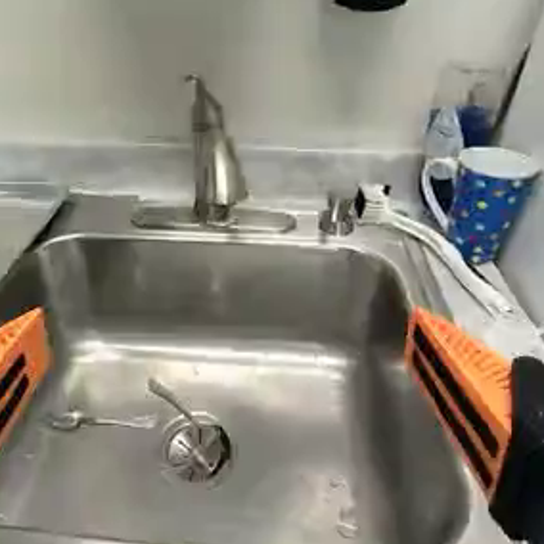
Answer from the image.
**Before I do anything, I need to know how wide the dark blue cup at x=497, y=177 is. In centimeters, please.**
about 13.6 centimeters

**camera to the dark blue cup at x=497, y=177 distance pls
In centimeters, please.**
about 52.2 centimeters

